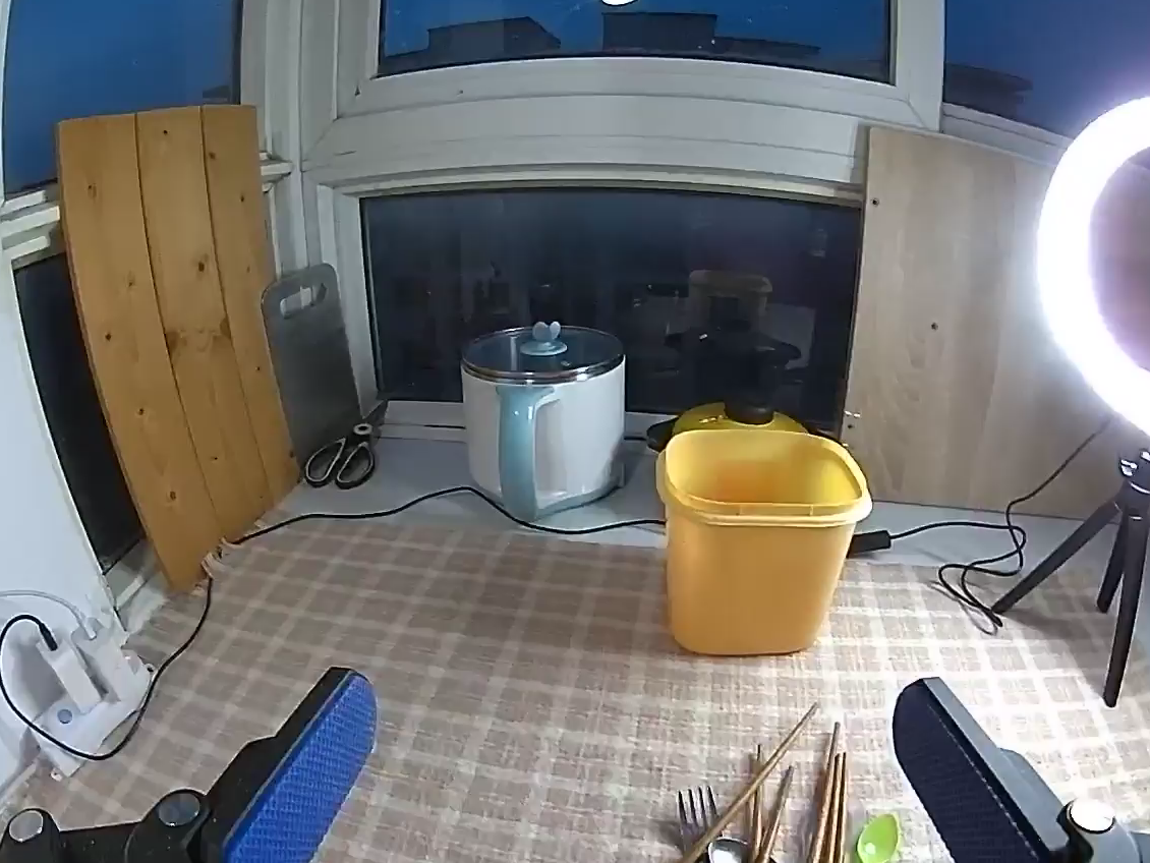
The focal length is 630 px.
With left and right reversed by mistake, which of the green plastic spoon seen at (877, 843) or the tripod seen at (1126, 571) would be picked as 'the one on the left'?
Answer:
The tripod
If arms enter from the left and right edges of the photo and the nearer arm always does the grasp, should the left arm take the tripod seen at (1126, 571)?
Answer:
No
